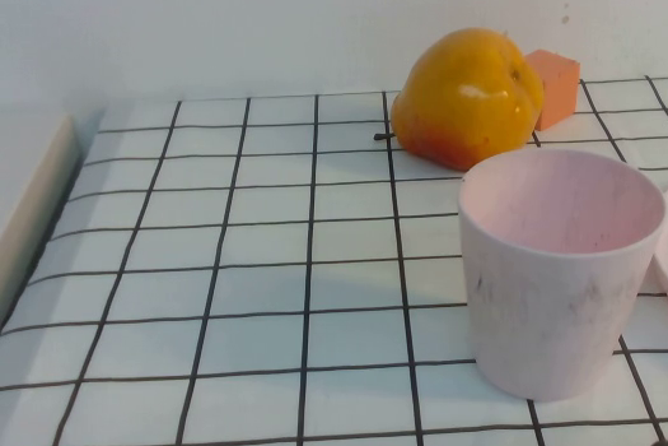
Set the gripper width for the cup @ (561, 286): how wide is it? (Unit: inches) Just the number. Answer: 2.7
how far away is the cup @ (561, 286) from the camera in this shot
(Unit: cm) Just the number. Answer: 27.3
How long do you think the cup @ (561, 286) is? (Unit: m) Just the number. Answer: 0.103
